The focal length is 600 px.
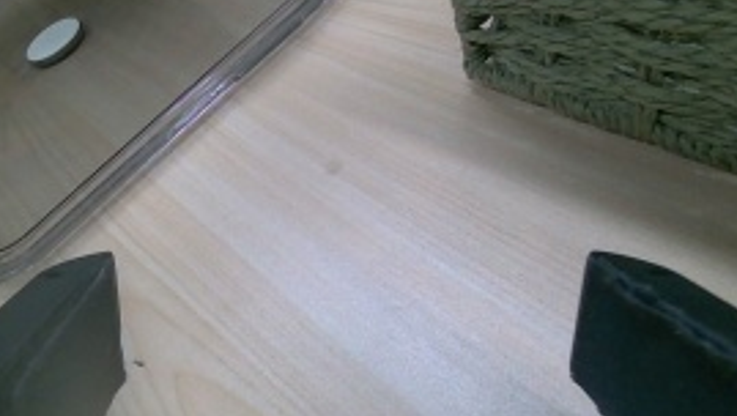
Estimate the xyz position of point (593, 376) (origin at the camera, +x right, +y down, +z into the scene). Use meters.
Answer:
(0.035, 0.026, 0.096)

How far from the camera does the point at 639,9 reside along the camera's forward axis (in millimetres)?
142

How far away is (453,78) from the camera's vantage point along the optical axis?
0.206m

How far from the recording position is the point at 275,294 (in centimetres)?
17.2

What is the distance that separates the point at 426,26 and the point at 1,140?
8.28 inches

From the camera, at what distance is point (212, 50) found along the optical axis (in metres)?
0.264

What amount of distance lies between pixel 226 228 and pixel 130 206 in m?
0.049

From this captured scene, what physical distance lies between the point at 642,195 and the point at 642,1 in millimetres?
46

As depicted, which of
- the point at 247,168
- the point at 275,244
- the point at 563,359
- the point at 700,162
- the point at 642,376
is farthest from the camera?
the point at 247,168

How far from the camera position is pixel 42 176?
0.807 feet

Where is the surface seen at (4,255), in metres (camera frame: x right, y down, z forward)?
(-0.140, 0.018, 0.211)

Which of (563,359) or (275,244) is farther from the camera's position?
(275,244)

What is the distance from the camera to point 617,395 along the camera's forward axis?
90 millimetres

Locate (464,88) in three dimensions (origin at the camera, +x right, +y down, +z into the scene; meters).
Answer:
(0.030, -0.038, 0.201)

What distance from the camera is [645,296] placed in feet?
0.277

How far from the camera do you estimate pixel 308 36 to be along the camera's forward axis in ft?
0.815

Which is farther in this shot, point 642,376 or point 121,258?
point 121,258

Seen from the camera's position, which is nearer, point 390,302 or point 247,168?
point 390,302

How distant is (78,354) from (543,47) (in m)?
0.141

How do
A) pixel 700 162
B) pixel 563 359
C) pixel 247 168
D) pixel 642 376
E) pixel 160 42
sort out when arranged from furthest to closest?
pixel 160 42, pixel 247 168, pixel 700 162, pixel 563 359, pixel 642 376

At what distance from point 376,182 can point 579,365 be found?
9.9 cm

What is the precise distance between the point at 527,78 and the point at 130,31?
21.6cm

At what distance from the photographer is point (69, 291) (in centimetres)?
7.9
